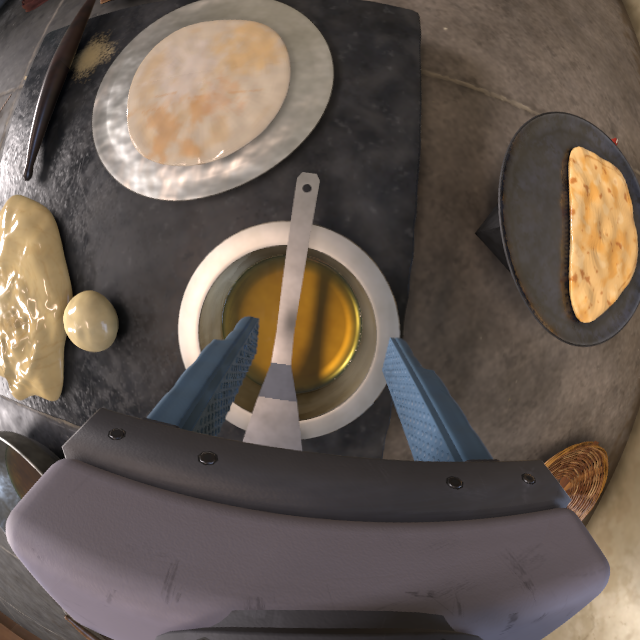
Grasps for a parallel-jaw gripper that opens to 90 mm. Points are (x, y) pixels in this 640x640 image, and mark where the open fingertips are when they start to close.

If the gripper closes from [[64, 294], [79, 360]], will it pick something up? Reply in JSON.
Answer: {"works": false, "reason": "slips"}

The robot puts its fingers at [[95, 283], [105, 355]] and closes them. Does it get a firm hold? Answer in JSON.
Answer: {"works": true}

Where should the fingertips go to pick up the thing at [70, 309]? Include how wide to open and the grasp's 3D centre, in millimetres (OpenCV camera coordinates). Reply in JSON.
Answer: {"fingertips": [[88, 282], [104, 357]], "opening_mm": 90, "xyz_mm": [-261, 0, 322]}

